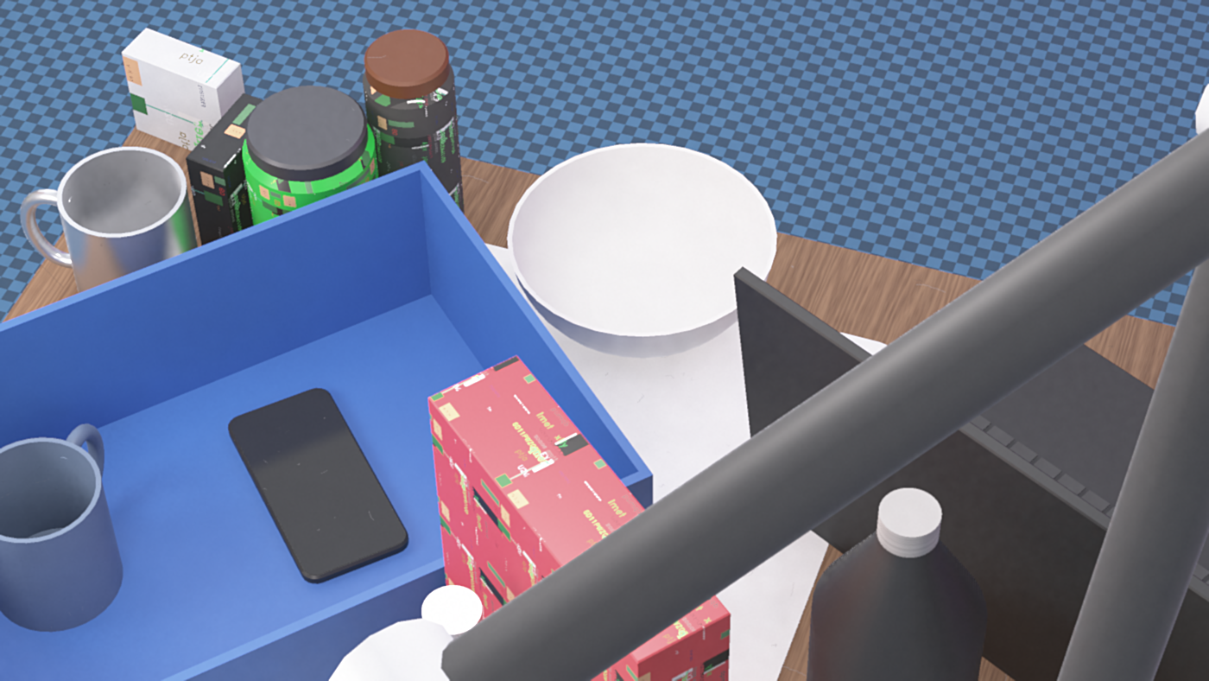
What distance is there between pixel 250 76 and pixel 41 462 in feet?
4.244

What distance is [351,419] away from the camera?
1732 millimetres

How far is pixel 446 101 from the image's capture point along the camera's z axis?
175.5 cm

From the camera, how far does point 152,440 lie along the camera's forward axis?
1.723m

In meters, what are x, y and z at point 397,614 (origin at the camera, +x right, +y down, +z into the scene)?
(-0.117, 0.155, 1.512)

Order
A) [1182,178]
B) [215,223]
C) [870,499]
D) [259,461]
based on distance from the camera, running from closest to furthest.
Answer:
[1182,178] → [870,499] → [259,461] → [215,223]

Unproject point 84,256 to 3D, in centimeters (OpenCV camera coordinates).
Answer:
(-33.7, -5.5, 173.4)

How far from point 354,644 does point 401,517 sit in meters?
0.178

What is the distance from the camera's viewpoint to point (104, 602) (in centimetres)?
162.8

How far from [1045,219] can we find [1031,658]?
3.964 ft

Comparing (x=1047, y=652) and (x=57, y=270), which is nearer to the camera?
(x=1047, y=652)

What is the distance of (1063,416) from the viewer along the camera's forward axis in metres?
1.713

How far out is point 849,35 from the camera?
289.5 cm

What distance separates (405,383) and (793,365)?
32.4 cm

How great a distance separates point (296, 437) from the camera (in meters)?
1.712

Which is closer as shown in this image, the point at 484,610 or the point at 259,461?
the point at 484,610

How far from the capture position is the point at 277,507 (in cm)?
167.4
